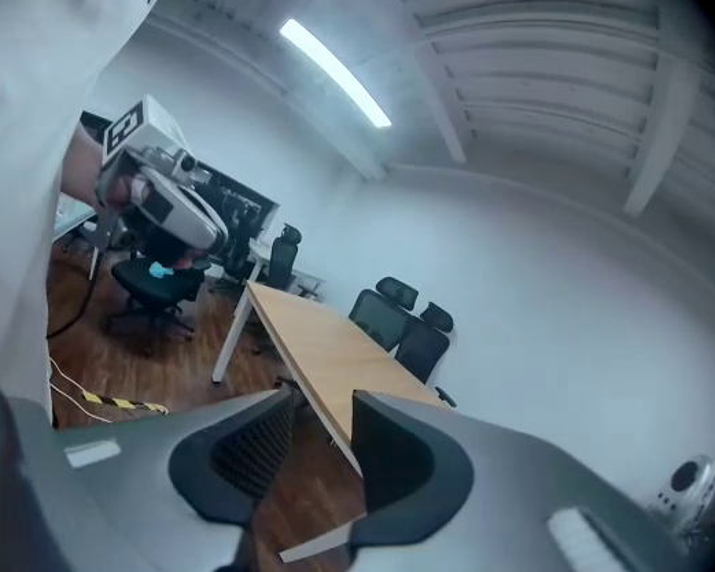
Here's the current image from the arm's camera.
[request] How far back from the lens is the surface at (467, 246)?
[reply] 1.48 m
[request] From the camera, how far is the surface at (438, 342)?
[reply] 1.43 m
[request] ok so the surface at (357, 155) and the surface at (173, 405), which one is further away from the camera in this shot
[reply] the surface at (357, 155)
